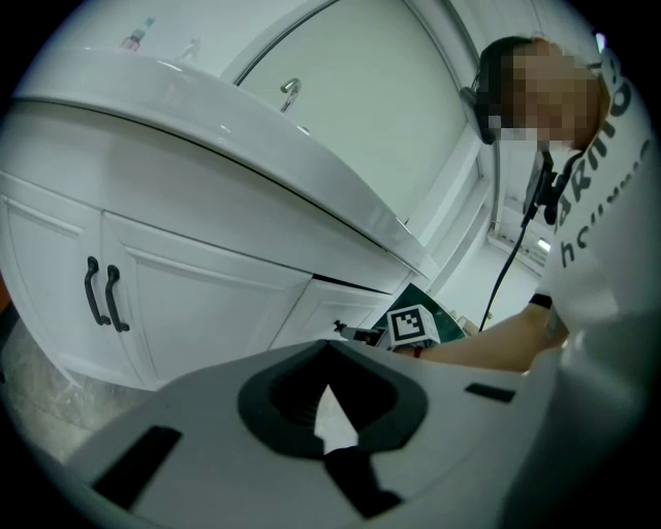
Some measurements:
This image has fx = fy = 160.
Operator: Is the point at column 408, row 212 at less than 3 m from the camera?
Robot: Yes
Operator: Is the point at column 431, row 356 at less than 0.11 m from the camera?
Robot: No
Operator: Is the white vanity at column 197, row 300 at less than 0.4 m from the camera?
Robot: Yes
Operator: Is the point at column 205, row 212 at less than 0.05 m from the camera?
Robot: No
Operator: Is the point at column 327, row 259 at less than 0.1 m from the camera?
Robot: No
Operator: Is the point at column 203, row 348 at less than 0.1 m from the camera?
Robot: No
